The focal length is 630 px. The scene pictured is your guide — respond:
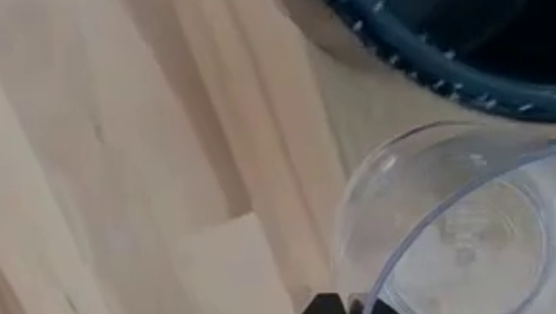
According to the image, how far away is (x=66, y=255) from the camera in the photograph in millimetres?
322

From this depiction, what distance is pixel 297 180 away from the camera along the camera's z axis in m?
0.330

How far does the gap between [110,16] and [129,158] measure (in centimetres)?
7.0

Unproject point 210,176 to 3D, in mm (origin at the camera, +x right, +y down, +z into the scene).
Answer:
(-34, 11, 325)

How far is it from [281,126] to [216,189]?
0.155ft

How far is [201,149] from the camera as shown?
0.323m

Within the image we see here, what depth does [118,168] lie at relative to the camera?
320 millimetres

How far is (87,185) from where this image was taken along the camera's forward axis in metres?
0.320

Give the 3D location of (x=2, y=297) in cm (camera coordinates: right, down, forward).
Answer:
(-14.2, 7.3, 32.1)

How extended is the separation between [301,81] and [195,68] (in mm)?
54

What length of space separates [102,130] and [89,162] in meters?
0.018

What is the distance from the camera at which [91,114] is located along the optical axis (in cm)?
31.7

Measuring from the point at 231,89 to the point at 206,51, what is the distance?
2.2cm

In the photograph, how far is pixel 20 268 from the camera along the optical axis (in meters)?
0.320

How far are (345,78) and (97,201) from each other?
14.2cm

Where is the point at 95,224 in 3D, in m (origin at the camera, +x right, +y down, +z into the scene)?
(-0.093, 0.035, 0.322)

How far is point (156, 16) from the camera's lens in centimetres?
31.5

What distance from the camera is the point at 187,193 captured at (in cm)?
32.5
